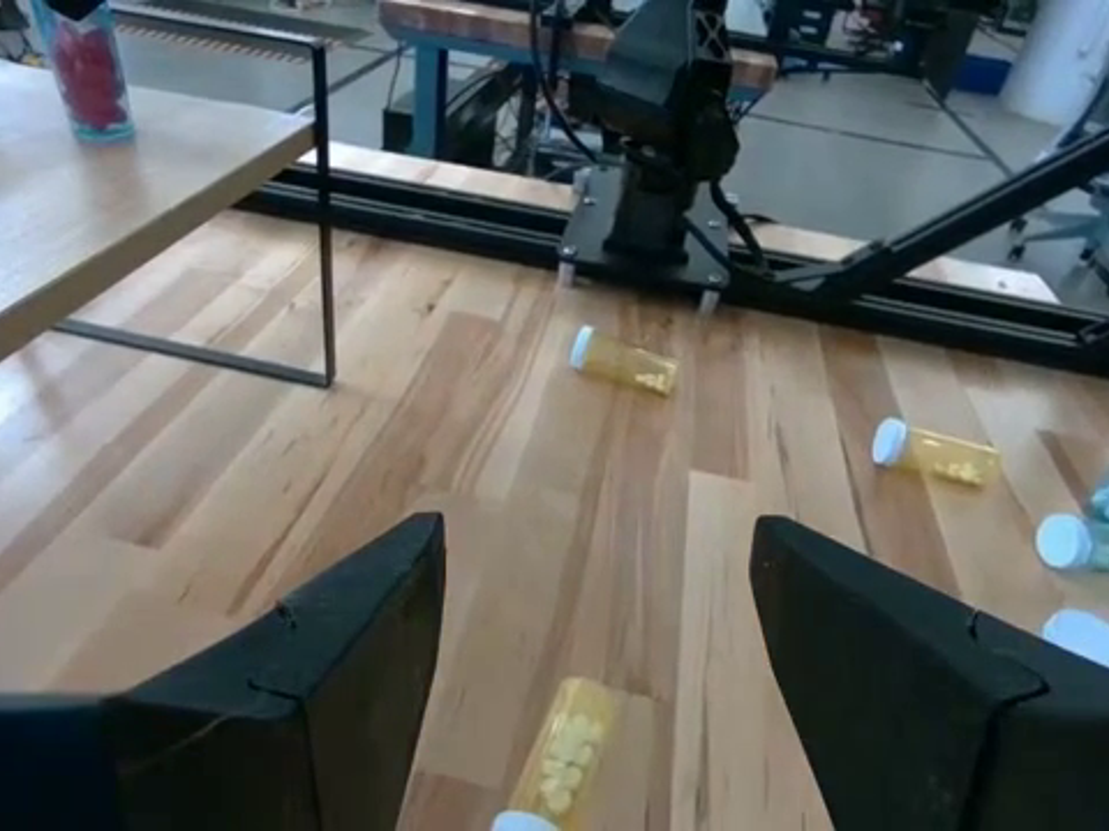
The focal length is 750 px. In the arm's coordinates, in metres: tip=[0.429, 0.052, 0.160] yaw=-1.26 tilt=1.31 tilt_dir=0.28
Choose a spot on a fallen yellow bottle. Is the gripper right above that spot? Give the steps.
Fallen yellow bottle: at (569, 744)
Spot straight below the gripper: below the picture
Error right in the picture ≈ 0.017 m
Error up in the picture ≈ 0.073 m
Picture right, in the arm's axes = (cos(yaw), sin(yaw)) = (cos(-1.26), sin(-1.26)) = (0.306, -0.952)
Picture up, in the arm's axes = (-sin(yaw), cos(yaw)) = (0.952, 0.306)
Move = error right × picture right + error up × picture up = 0.017 × (0.306, -0.952) + 0.073 × (0.952, 0.306) = (0.075, 0.006) m
Target = tip + move = (0.429, 0.052) + (0.075, 0.006) = (0.504, 0.058) m
Distance to move = √(0.075² + 0.006²) = 0.075 m
Lined up (within 0.02 m)? 0.075 ≥ 0.02, so no
